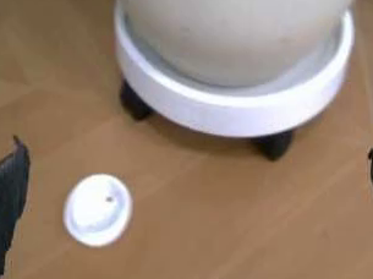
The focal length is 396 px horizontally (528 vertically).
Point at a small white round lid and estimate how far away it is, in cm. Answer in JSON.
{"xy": [98, 209], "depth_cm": 57.9}
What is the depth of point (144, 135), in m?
0.668
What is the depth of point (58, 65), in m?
0.775
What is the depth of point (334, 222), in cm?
56.7
